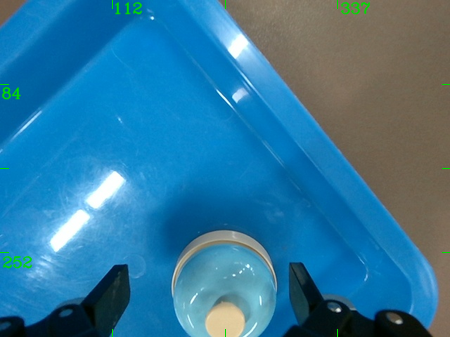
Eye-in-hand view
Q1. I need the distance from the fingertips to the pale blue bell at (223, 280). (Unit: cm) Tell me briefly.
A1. 2.1 cm.

